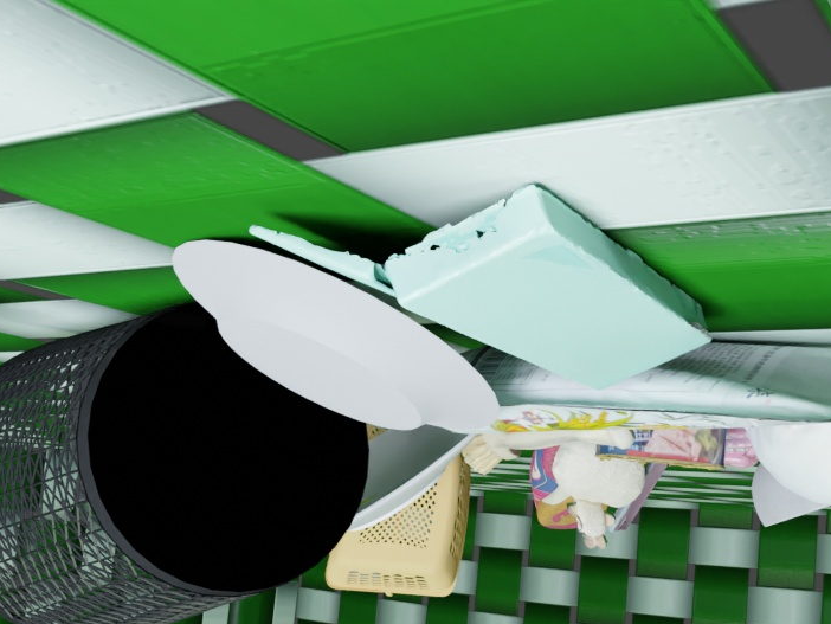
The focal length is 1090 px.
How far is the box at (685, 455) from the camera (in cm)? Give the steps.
Endpoints: (615, 516), (755, 454)
Real span ≈ 14.3 cm
Apparent span = √((755 − 615)² + (516 − 454)²) = 153 px
Depth = focal length × real span ÷ apparent span = 1090 × 14.3 ÷ 153 = 101.9 cm
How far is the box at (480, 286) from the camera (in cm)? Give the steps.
Endpoints: (252, 228), (709, 341)
Real span ≈ 20.3 cm
Apparent span = √((709 − 252)² + (341 − 228)²) = 471 px
Depth = focal length × real span ÷ apparent span = 1090 × 20.3 ÷ 471 = 47.0 cm
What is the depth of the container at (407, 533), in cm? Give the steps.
Endpoints: (450, 448), (449, 595)
Real span ≈ 14.0 cm
Apparent span = √((450 − 449)² + (595 − 448)²) = 147 px
Depth = focal length × real span ÷ apparent span = 1090 × 14.0 ÷ 147 = 103.8 cm
